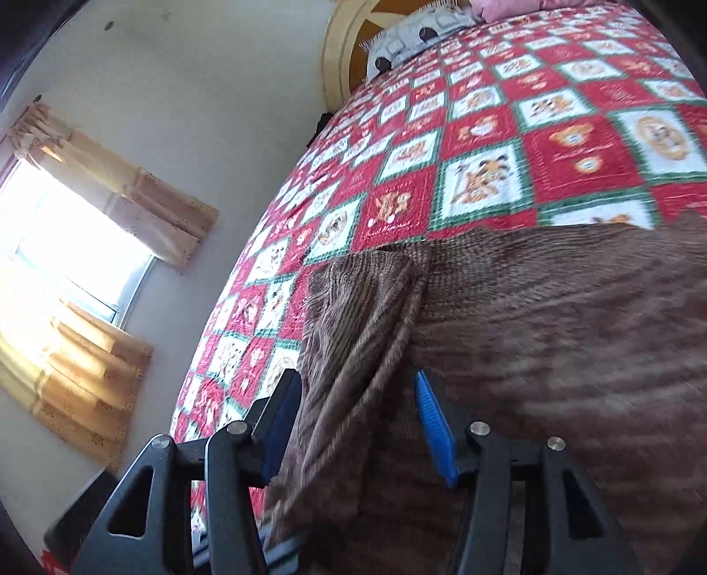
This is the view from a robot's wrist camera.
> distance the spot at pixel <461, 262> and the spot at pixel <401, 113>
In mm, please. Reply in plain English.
A string stretched from the spot at pixel <461, 262> to the spot at pixel <401, 113> would measure 434 mm.
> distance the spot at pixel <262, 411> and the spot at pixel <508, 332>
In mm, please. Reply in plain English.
A string stretched from the spot at pixel <262, 411> to the spot at pixel <508, 332> would measure 120 mm.
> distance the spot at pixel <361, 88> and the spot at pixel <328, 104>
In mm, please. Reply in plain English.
A string stretched from the spot at pixel <361, 88> to the spot at pixel <328, 104> would measure 474 mm.
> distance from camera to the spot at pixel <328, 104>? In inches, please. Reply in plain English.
In this image, the depth of the spot at pixel <328, 104> is roughly 55.0 in.
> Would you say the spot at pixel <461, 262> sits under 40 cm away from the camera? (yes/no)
yes
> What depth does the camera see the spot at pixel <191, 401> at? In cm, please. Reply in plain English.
The spot at pixel <191, 401> lies at roughly 46.3 cm from the camera.
